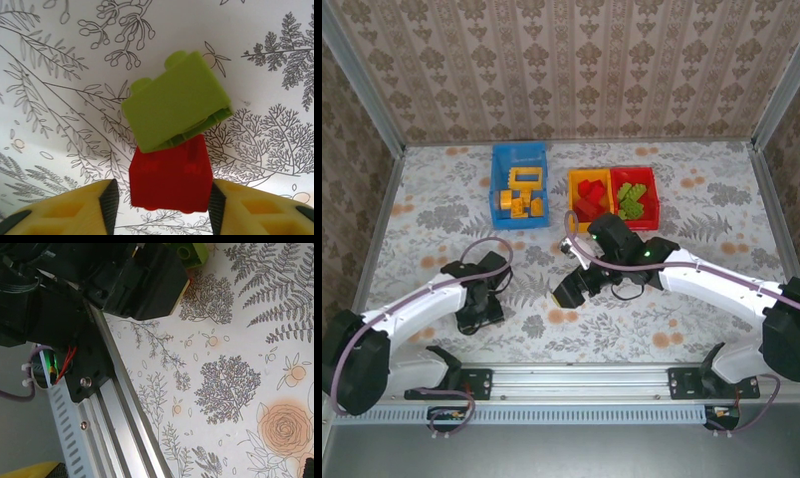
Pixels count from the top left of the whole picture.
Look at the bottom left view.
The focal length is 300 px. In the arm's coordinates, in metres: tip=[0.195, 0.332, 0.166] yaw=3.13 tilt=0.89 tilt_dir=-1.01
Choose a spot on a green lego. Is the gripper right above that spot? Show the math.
Green lego: at (189, 246)
Going straight down, the gripper lands at: (302, 455)
Error right in the image ≈ -0.071 m
Error up in the image ≈ 0.184 m
Image right, in the arm's axes = (cos(yaw), sin(yaw)) = (cos(3.13), sin(3.13)) = (-1.000, 0.012)
Image up, in the arm's axes = (-sin(yaw), cos(yaw)) = (-0.012, -1.000)
Move = error right * image right + error up * image up = -0.071 * (-1.000, 0.012) + 0.184 * (-0.012, -1.000) = (0.069, -0.185) m
New position = tip + move = (0.195, 0.332) + (0.069, -0.185) = (0.264, 0.147) m
Distance to move = sqrt(0.069^2 + (-0.185)^2) = 0.197 m
Lined up (within 0.02 m)? 0.197 >= 0.02, so no
